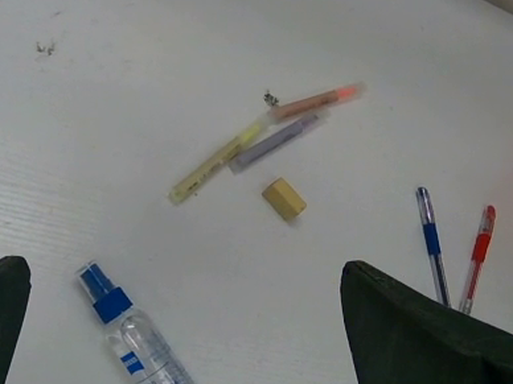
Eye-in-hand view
- L/R of the yellow highlighter at (242, 141) w.r.t. gripper: Right.
- the blue pen at (427, 218) forward separation from the jaw tips along the gripper's axis: 22.1 cm.
- the blue pen at (427, 218) offset from gripper (L/R): Right 21.7 cm.
- distance camera to the yellow highlighter at (242, 141): 43.4 cm.
